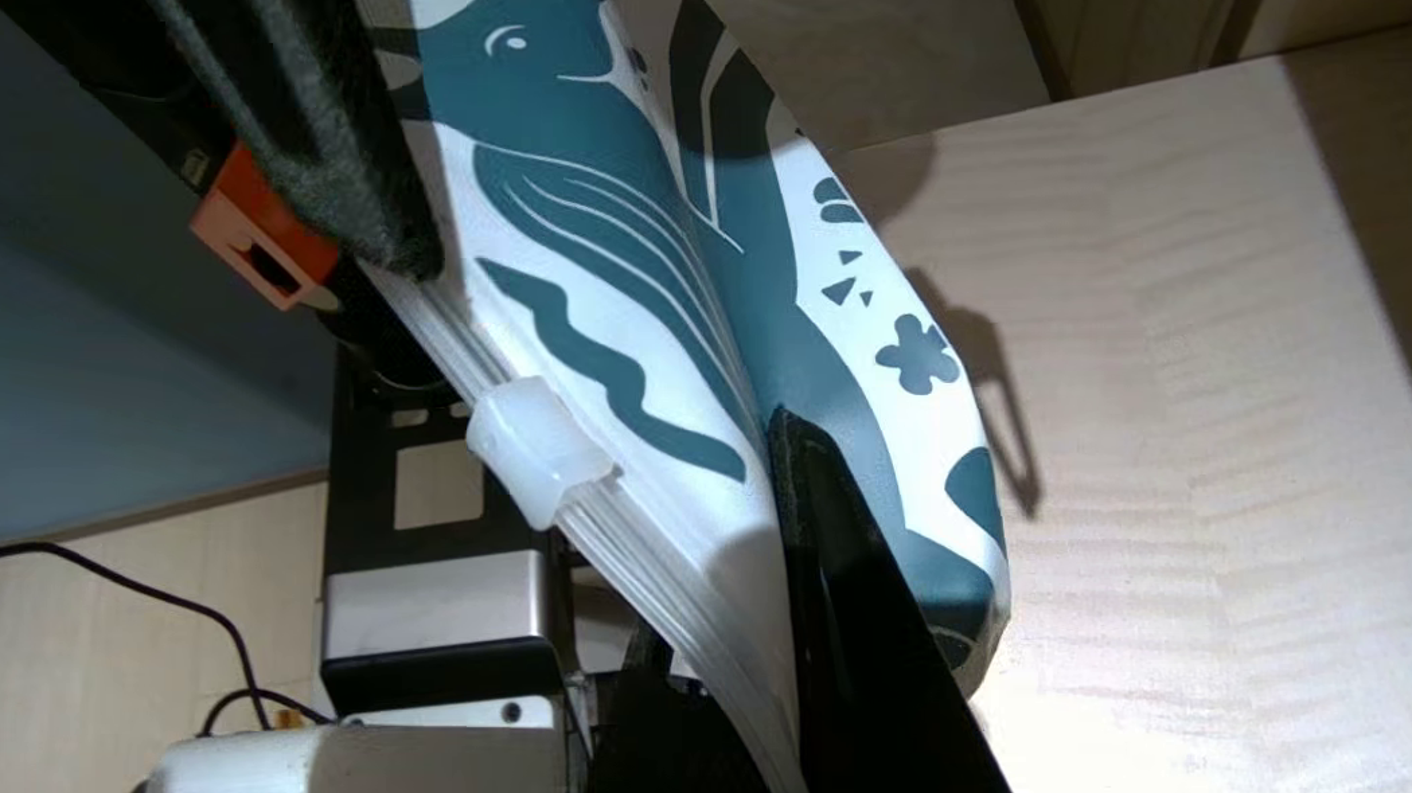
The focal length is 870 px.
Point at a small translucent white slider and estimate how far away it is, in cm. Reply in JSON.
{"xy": [529, 440], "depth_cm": 7.3}
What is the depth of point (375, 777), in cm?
29.4
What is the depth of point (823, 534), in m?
0.089
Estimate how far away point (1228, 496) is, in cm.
30.1
